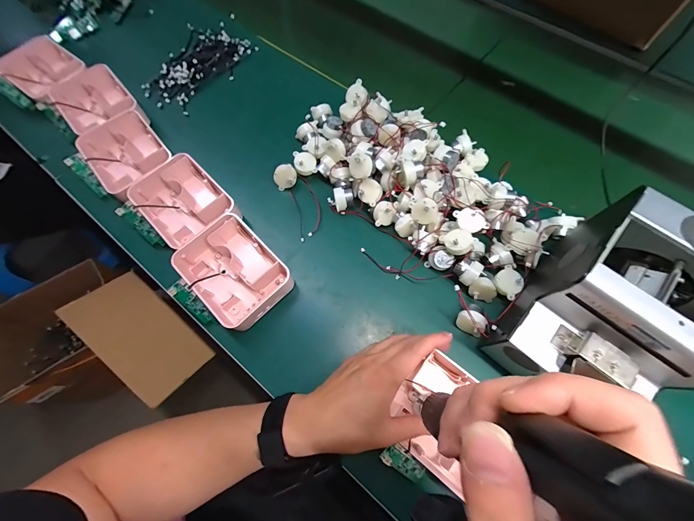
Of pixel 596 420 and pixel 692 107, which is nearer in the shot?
pixel 596 420

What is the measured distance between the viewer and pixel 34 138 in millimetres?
468

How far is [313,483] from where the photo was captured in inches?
14.48

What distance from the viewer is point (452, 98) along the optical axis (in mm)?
529

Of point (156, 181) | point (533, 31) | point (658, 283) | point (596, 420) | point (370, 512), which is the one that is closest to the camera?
point (596, 420)

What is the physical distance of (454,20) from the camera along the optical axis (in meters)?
0.671

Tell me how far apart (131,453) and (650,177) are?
831 millimetres

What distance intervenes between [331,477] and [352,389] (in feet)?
0.579

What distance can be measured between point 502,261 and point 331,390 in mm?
259

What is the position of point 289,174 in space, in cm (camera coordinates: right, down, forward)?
(-8.4, -12.4, 42.8)

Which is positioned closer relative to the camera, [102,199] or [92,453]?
[92,453]

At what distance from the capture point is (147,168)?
430 mm

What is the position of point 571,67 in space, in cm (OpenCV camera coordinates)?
(51.9, -44.6, 68.5)

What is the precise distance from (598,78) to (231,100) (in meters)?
0.808

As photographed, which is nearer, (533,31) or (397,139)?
(397,139)

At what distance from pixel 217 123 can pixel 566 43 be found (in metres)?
0.772

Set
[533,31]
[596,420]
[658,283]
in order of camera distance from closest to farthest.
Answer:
[596,420]
[658,283]
[533,31]

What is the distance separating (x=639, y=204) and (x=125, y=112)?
648 millimetres

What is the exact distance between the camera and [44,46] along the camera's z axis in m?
0.491

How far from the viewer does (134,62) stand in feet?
1.794

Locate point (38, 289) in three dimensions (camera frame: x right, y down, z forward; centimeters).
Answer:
(-84.4, 7.9, 81.3)

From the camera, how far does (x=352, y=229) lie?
16.77 inches

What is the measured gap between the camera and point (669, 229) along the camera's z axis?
0.835 feet
